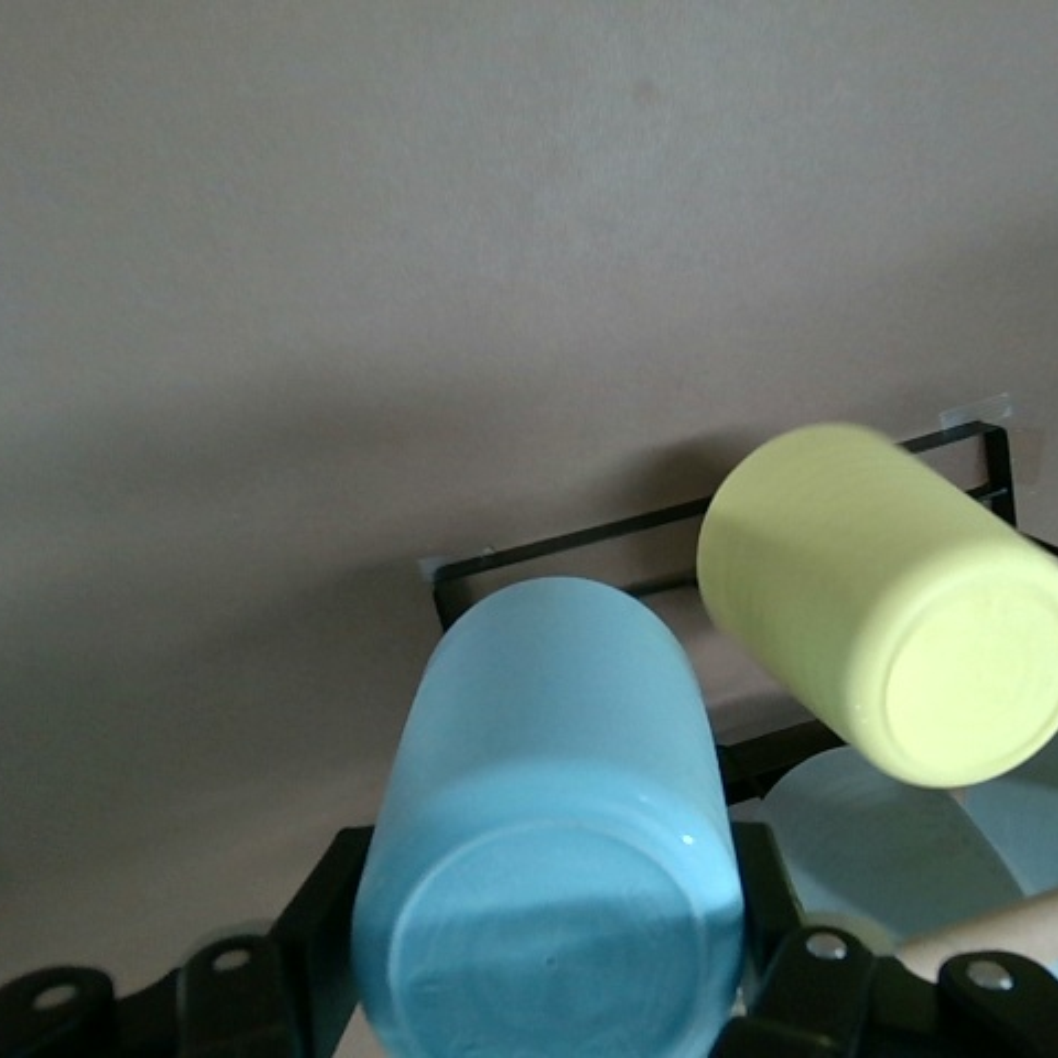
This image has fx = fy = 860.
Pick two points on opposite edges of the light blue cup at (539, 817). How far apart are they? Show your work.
True size ~ 5.3 cm
Endpoints: (380, 817), (726, 817)
Size in pixels = 726 - 380 = 346 px
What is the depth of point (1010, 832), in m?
0.24
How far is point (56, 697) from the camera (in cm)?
30.8
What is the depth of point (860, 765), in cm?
28.5
